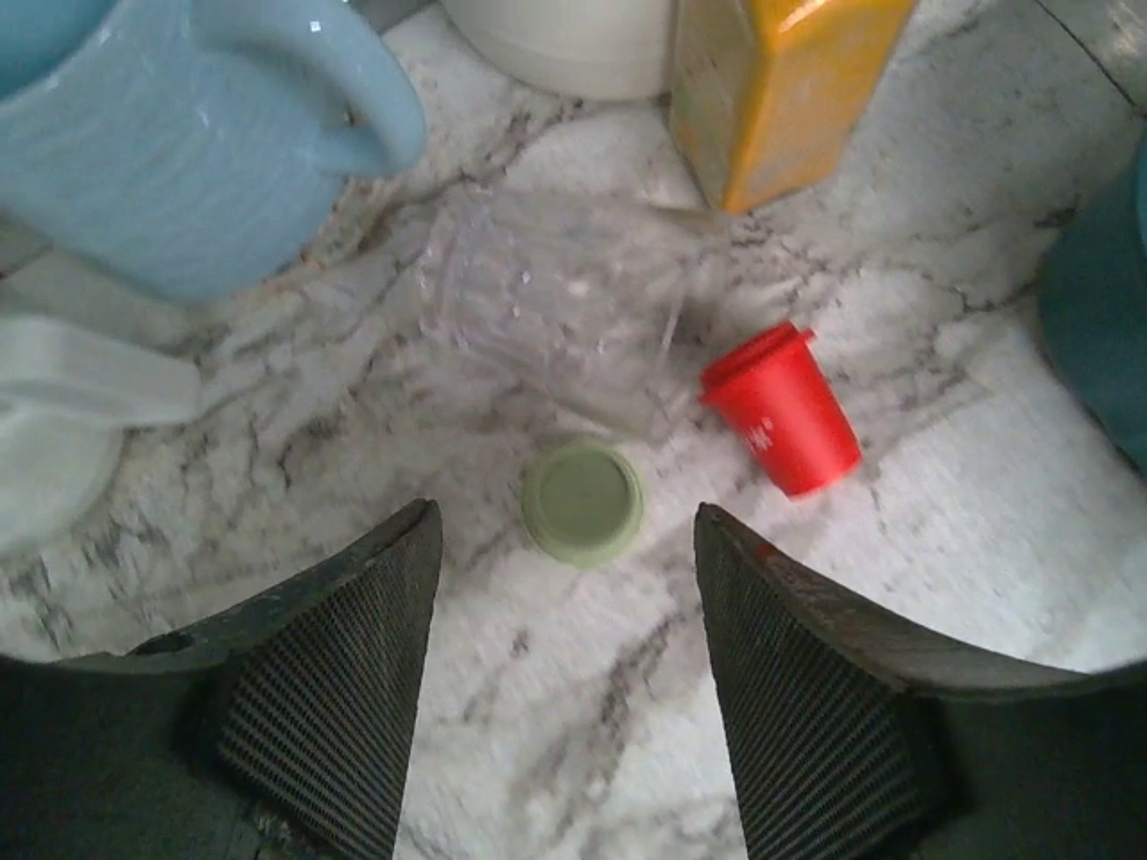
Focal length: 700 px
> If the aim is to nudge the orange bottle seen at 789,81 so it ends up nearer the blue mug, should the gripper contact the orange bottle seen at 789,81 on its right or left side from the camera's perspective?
right
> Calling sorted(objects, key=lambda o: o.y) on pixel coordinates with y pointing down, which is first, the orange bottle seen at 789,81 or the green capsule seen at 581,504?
the orange bottle
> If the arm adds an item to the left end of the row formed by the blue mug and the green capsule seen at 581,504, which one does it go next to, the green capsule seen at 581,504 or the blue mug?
the blue mug
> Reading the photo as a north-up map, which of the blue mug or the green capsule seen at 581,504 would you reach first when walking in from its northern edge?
the blue mug
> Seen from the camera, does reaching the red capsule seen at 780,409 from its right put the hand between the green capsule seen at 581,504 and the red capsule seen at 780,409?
no
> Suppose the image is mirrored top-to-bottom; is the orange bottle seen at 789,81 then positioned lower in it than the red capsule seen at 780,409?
yes
